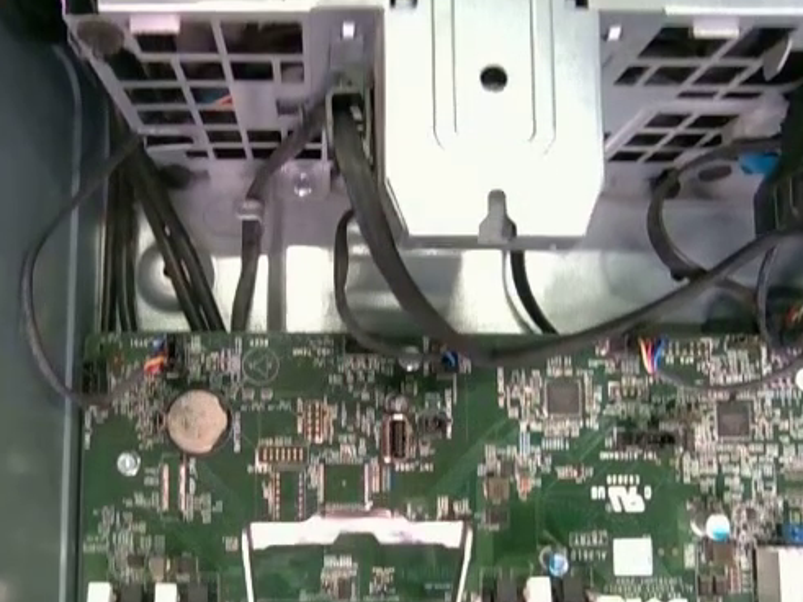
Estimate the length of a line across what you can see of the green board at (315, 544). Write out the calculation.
Actual span ~ 22.5 cm
Endpoints: (80, 537), (752, 557)
Span in the image = sqrt((752 - 80)**2 + (557 - 537)**2) = 672 px
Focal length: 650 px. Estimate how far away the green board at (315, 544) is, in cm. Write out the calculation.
Depth = focal length * actual span / span in the image = 650 * 22.5 / 672 = 21.8 cm
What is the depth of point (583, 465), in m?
0.217
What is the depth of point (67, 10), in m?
0.148
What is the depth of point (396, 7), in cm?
14.6
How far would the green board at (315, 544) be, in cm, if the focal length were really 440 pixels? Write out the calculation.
Depth = focal length * actual span / span in the image = 440 * 22.5 / 672 = 14.7 cm
